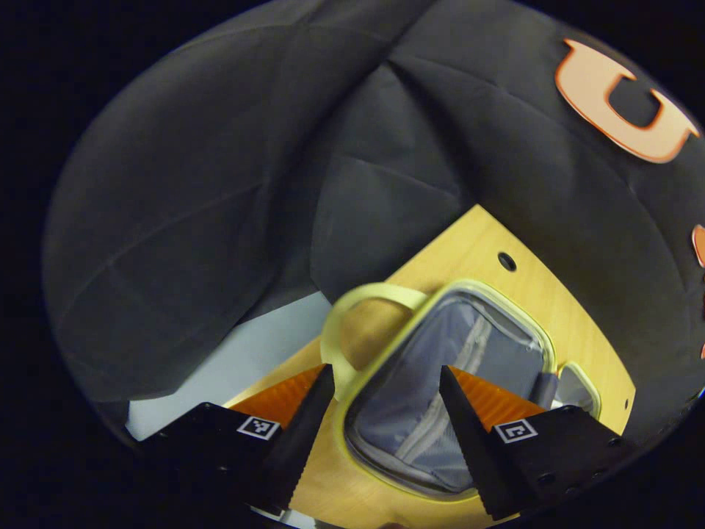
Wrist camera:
Depth order question: does the wooden table at (479,239) come after the spot at (317,249) going away from the camera? Reply YES or NO.
NO
Depth order question: does the spot at (413,422) come after the spot at (514,427) going away from the camera? Reply YES or NO.
YES
Depth order question: does the spot at (255,247) come after the spot at (307,274) going away from the camera? Reply YES or NO.
NO
Depth order question: does the spot at (363,168) come after the spot at (392,421) going away from the camera? Reply YES or NO.
YES
Please estimate how far the wooden table at (479,239) lies from the spot at (413,422). Tell me briefly.
The distance from the wooden table at (479,239) to the spot at (413,422) is 46.0 cm.
How far is the spot at (363,168) to the spot at (317,249)? Tell me briefly.
Measured point to point, the spot at (363,168) and the spot at (317,249) are 40.0 cm apart.
What is the true 3D distance from the spot at (307,274) to the spot at (255,247)? Tell me briefly.
Between the spot at (307,274) and the spot at (255,247), the distance is 34.3 cm.
